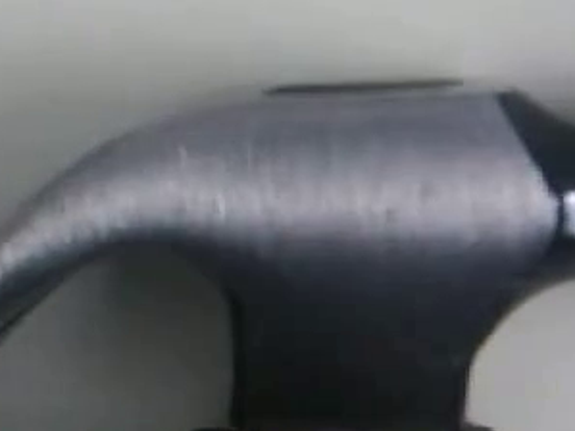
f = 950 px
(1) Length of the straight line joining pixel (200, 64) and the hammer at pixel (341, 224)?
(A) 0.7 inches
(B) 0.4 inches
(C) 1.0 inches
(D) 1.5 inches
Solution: D
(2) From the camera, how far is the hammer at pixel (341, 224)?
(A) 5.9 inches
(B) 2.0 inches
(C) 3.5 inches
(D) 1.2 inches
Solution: C
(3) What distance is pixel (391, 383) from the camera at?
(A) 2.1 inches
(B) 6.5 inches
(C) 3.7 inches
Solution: C
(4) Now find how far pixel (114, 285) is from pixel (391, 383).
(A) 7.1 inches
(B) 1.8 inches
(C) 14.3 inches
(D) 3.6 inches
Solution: B
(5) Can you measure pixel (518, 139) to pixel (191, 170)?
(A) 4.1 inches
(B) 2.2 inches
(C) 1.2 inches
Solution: C
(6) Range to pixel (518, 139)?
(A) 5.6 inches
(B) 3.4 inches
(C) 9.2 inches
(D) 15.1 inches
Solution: B
